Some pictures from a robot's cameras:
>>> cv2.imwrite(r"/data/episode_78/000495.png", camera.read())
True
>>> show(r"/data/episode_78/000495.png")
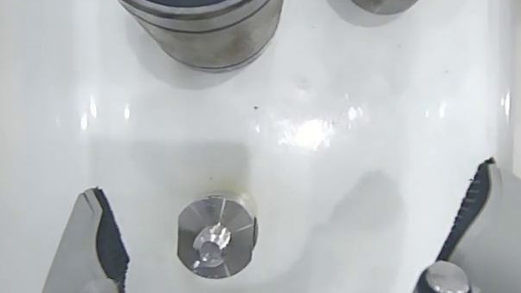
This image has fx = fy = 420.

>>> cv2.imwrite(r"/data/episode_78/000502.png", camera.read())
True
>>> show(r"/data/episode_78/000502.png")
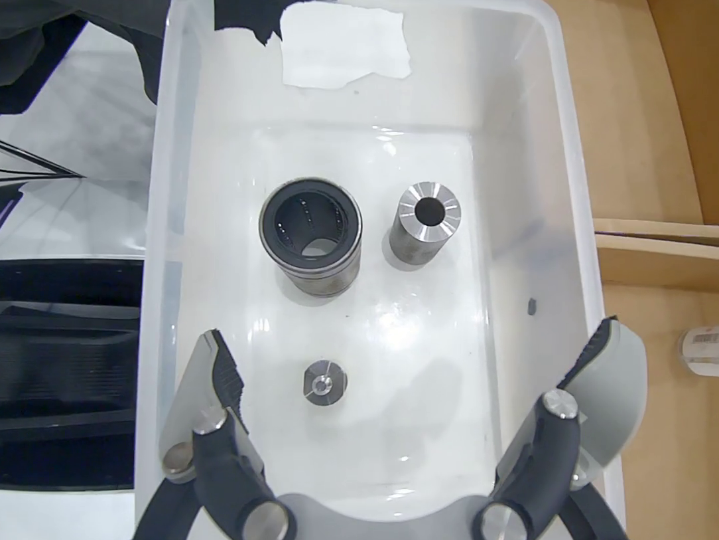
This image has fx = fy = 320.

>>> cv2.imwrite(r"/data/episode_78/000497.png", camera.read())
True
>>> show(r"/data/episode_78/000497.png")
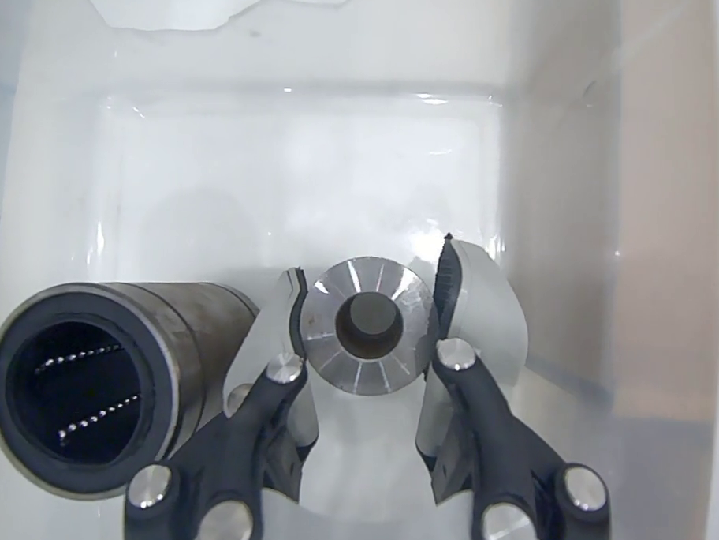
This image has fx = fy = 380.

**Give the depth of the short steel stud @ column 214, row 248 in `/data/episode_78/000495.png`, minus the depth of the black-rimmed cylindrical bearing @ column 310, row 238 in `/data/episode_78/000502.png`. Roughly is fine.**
-10 cm

